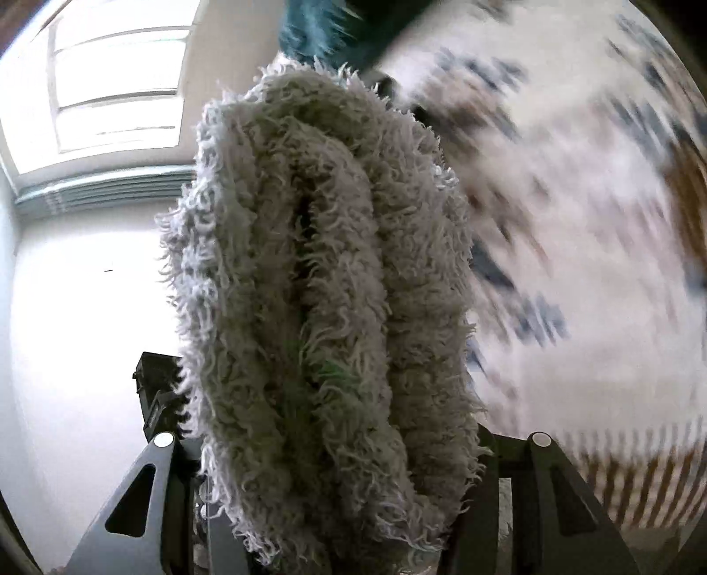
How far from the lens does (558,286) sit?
151 mm

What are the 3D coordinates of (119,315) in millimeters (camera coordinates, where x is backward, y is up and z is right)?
(-1350, -109, -1549)

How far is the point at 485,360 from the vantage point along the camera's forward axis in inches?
8.08

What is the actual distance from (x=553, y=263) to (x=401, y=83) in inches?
10.11

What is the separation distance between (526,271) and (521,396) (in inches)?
3.88

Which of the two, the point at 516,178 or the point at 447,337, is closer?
the point at 447,337

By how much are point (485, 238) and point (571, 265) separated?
0.08 m

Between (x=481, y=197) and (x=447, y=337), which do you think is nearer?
(x=447, y=337)

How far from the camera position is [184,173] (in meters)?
1.56

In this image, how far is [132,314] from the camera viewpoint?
4.641ft

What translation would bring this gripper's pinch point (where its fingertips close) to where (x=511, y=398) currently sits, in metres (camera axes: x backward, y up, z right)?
(-0.054, -0.045, 0.131)

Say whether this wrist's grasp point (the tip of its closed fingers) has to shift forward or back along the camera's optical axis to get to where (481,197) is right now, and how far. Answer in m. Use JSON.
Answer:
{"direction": "forward", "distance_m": 0.066}

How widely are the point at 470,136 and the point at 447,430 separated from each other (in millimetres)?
233

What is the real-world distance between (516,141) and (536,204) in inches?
2.18

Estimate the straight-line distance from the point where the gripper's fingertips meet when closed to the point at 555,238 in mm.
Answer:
167

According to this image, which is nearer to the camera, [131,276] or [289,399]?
[289,399]

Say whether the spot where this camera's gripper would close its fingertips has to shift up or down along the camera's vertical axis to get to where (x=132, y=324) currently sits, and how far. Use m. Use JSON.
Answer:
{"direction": "down", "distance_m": 0.134}

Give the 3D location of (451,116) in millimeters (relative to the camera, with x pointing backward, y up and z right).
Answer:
(-201, 172, 96)

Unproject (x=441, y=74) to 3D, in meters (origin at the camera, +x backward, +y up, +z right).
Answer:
(-0.197, 0.230, 0.094)

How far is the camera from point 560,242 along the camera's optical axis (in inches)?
5.76

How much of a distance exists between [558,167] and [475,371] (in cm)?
18.0

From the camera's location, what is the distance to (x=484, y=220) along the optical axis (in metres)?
0.20

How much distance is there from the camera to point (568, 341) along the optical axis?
0.476 ft

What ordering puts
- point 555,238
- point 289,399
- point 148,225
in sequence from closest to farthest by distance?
point 289,399 < point 555,238 < point 148,225

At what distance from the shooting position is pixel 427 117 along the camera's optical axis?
0.22 m

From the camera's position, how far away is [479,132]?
184 millimetres

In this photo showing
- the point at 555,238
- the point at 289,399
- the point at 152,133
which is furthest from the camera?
the point at 152,133
